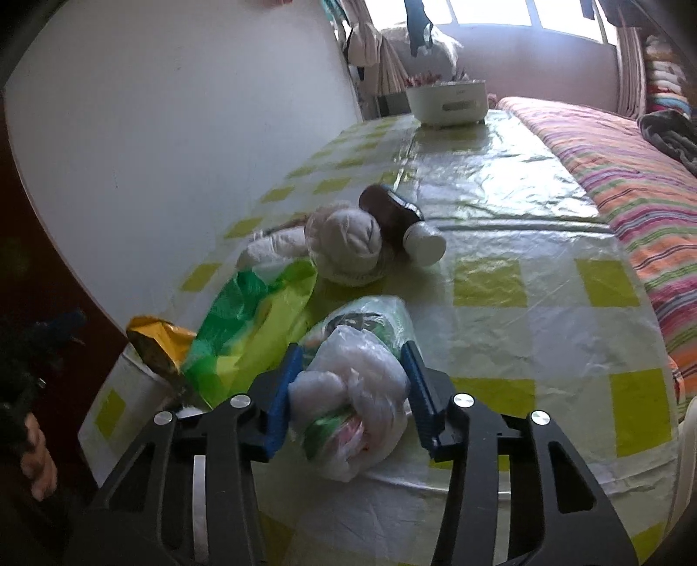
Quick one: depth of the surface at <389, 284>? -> 21.6 centimetres
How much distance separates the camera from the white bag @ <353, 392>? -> 8.9 centimetres
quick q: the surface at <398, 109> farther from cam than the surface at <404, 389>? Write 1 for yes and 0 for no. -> 1
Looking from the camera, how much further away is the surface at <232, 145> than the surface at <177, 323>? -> 36.2 centimetres
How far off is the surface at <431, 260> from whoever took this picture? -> 20.7 centimetres
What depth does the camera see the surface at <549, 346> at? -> 13.2 centimetres
